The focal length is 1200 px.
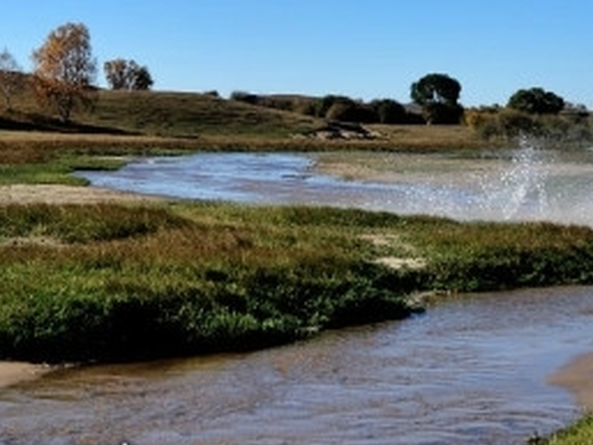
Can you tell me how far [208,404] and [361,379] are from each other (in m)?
2.05

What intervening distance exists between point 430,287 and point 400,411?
9.00 metres

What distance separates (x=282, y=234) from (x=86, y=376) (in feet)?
35.2

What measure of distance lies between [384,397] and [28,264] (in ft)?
25.2

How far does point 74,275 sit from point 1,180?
27.1 meters

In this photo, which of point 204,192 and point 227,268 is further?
point 204,192

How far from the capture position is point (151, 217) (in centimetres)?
2573

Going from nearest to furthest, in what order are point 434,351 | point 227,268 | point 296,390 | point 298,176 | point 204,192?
point 296,390 → point 434,351 → point 227,268 → point 204,192 → point 298,176

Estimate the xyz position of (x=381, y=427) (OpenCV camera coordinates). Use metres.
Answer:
(0.78, 1.86, 10.91)

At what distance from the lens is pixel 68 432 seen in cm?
1062

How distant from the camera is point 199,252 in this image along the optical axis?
64.7ft

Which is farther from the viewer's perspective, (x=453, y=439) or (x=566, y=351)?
(x=566, y=351)

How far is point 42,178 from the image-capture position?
148 ft

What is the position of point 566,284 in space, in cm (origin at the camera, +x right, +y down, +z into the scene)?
(491, 113, 2168)

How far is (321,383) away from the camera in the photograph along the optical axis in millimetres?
12883

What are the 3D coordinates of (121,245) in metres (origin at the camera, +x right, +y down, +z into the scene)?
(-2.97, 0.39, 20.47)

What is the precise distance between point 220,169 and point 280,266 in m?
47.9

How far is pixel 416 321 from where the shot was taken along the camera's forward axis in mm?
17411

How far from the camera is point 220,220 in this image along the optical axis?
1091 inches

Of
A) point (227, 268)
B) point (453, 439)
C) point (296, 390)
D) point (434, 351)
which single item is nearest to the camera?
point (453, 439)

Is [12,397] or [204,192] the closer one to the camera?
[12,397]

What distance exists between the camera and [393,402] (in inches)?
470

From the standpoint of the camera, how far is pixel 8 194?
113ft
